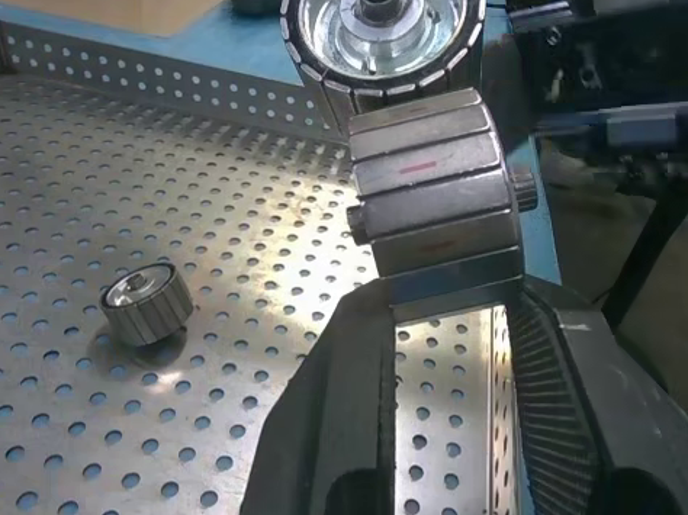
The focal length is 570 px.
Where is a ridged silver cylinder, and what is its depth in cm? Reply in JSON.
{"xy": [145, 315], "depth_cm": 23.0}
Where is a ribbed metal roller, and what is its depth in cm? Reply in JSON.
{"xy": [383, 9], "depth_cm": 13.4}
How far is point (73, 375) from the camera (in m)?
0.229
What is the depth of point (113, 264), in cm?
28.2
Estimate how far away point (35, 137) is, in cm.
36.2
